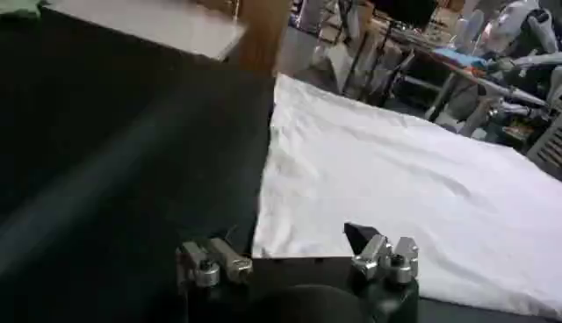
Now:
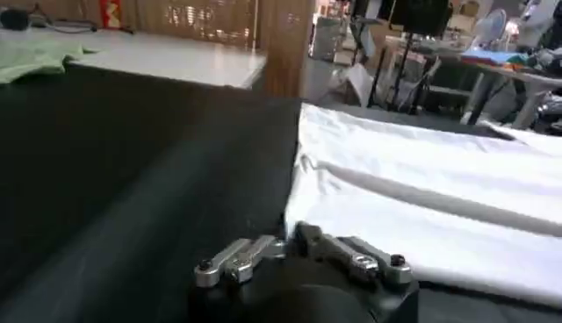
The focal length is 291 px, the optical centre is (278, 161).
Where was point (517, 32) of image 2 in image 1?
[488, 37]
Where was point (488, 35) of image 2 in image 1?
[463, 36]
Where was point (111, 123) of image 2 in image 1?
[88, 78]
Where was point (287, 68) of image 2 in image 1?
[264, 42]
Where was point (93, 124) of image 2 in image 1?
[71, 77]
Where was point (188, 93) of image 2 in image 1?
[163, 57]
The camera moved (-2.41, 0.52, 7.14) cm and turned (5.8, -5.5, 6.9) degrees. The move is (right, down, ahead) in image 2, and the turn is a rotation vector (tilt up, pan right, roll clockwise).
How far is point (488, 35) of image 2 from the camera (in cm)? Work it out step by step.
Match in image 1: (463, 36)
Lens distortion: small
Corrected for the turn = (463, 36) rotated by (-5.8, 5.5, -6.9) degrees = (480, 40)
Disparity in x = 480 - 488 = -8 px, too small to triangulate
Estimated depth: about 356.4 cm
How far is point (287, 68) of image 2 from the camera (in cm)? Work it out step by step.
Match in image 1: (264, 42)
Lens distortion: small
Corrected for the turn = (264, 42) rotated by (-5.8, 5.5, -6.9) degrees = (280, 76)
Disparity in y = 76 - 68 = 8 px, too small to triangulate
Estimated depth: about 101.0 cm
